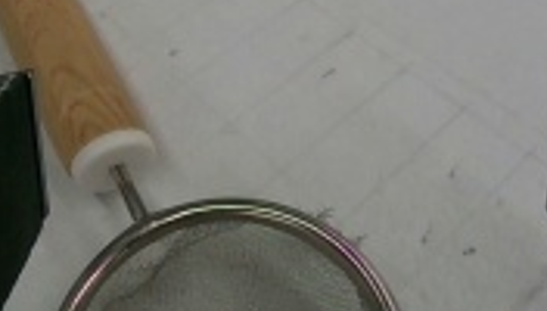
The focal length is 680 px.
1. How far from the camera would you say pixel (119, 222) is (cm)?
Looks like 16.1cm.
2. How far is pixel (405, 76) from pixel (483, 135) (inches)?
About 1.0in, straight-line.
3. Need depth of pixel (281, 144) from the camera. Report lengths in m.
I'd estimate 0.174m.
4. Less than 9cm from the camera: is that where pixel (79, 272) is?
no
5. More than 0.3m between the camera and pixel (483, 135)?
no
